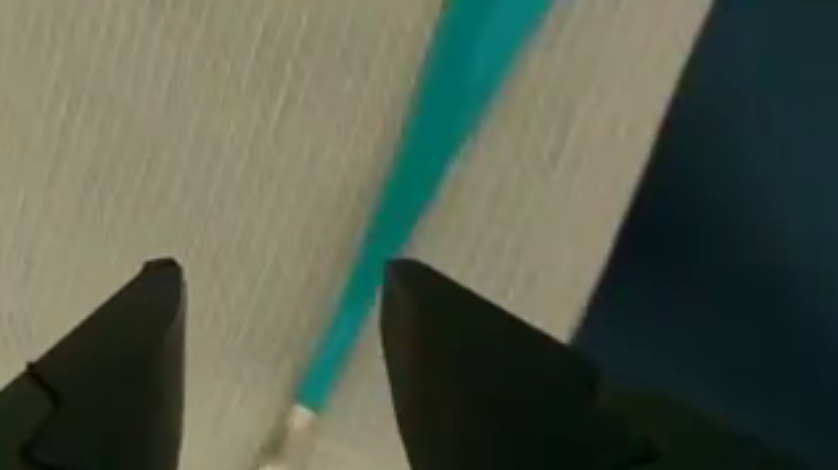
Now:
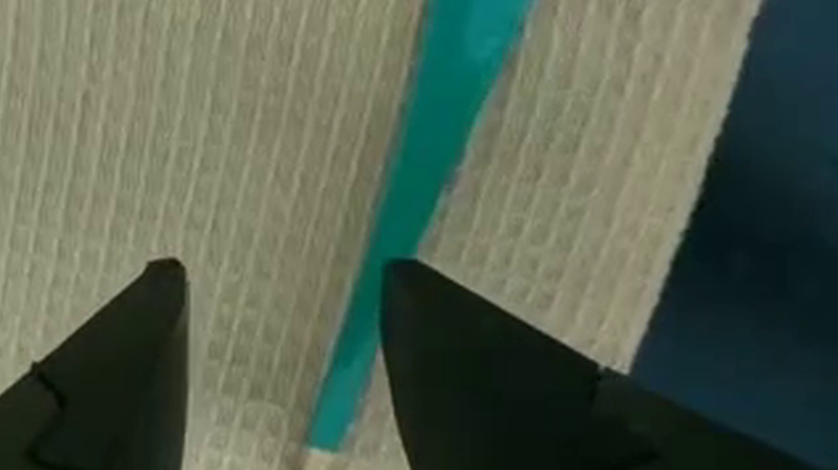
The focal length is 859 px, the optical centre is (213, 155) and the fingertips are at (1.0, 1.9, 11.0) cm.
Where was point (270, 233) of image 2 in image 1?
[275, 226]
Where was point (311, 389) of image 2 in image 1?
[300, 356]
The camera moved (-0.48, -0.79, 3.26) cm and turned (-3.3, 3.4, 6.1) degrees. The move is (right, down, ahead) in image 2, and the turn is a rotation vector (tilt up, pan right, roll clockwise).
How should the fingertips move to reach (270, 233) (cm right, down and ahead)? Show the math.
Match in image 1: (275, 226)
Lens distortion: small
Without the rotation = (275, 226) rotated by (3.3, -3.4, -6.1) degrees = (228, 172)
Parallax in y = 172 - 233 = -61 px
Pixels from centre = 172 - 155 = 17 px
Depth = (focal length * move down - pixels from centre * move ahead) / parallax = (859 * (-0.79) - 17 * 3.26) / (-61) = (-678.61 - 55.42) / (-61) = -734.03 / (-61) = 12.0 cm
Right of the camera = (x - centre x) * depth / focal length = (270 - 213) * 12.0 / 859 = 0.8 cm
Down from the camera = (y - centre y) * depth / focal length = (233 - 155) * 12.0 / 859 = 1.1 cm
From the fingertips = (right, down, depth) - fingertips = (0.8, 1.1, 12.0) - (1.0, 1.9, 11.0) = (-0.2, -0.8, 1.0) cm
Would closing now pinch that exact spot? maybe
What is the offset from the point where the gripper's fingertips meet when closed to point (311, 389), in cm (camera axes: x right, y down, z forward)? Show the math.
Match in image 1: (300, 356)
Lens distortion: small
Without the rotation = (300, 356) rotated by (3.3, -3.4, -6.1) degrees = (266, 296)
Parallax in y = 296 - 389 = -93 px
Pixels from centre = 296 - 155 = 141 px
Depth = (focal length * move down - pixels from centre * move ahead) / parallax = (859 * (-0.79) - 141 * 3.26) / (-93) = (-678.61 - 459.66) / (-93) = -1138.27 / (-93) = 12.2 cm
Right of the camera = (x - centre x) * depth / focal length = (311 - 213) * 12.2 / 859 = 1.4 cm
Down from the camera = (y - centre y) * depth / focal length = (389 - 155) * 12.2 / 859 = 3.3 cm
From the fingertips = (right, down, depth) - fingertips = (1.4, 3.3, 12.2) - (1.0, 1.9, 11.0) = (0.4, 1.4, 1.2) cm
Would closing now pinch that exact spot? no
